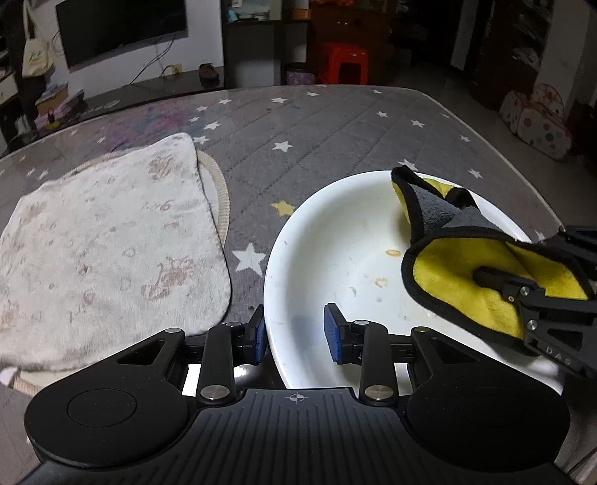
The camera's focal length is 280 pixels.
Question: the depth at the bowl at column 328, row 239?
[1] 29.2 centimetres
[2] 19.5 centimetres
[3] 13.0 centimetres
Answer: 2

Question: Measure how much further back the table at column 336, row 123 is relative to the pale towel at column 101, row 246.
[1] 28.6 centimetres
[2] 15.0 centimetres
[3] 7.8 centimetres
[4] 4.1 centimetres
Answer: 2

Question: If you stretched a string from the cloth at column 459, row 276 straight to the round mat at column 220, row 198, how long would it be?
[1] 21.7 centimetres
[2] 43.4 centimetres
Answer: 1

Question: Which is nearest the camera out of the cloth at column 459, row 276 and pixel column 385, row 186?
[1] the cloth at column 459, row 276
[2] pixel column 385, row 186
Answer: 1

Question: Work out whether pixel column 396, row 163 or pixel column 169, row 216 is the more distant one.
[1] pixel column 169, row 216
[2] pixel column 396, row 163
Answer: 2

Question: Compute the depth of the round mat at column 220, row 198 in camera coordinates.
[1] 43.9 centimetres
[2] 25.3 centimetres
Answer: 2

